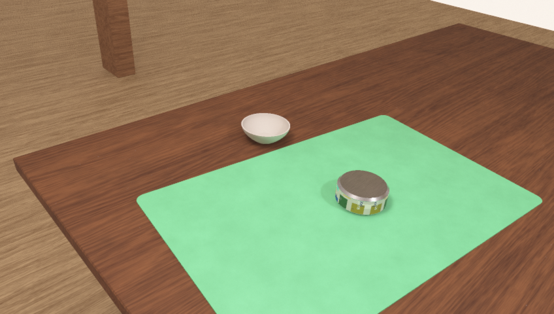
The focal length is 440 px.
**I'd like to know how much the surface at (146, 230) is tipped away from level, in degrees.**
0°.

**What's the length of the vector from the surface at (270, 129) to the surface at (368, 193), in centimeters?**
29.2 cm.

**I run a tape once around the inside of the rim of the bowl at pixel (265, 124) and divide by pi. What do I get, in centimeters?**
9.2 cm.

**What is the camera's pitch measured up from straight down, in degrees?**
58°.

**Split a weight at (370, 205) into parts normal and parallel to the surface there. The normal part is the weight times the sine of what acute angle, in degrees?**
0°.

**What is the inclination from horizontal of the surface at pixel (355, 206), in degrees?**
90°.

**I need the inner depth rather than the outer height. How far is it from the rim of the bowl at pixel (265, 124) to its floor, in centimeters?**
3.1 cm.

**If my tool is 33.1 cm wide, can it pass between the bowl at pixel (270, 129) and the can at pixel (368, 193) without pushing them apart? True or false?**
False.

